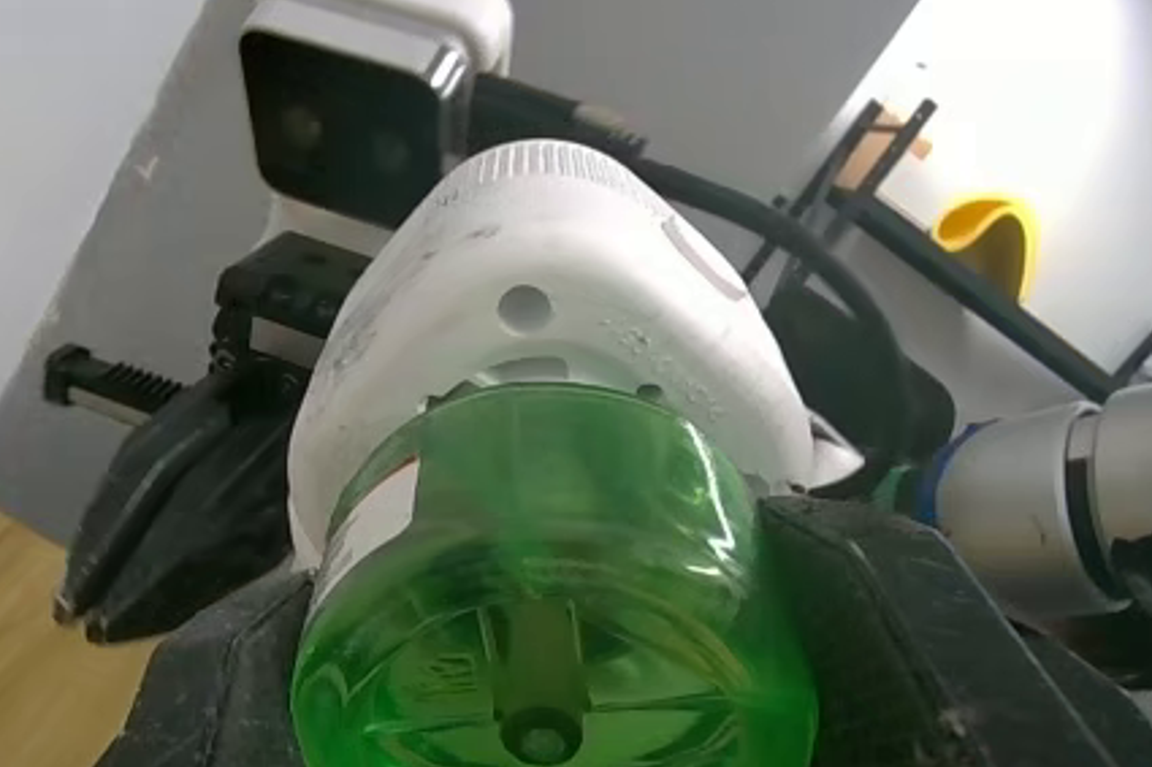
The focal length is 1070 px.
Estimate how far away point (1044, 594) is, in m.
0.32
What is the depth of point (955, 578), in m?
0.08
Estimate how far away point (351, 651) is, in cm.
8.3
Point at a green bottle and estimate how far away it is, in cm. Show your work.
Pixel: (554, 703)
Edge pixels: (299, 728), (771, 575)
Apparent span = sqrt((771 - 299)**2 + (728 - 575)**2) = 496 px
Real span ~ 4.0 cm
Depth = focal length * real span / apparent span = 1070 * 4.0 / 496 = 8.6 cm
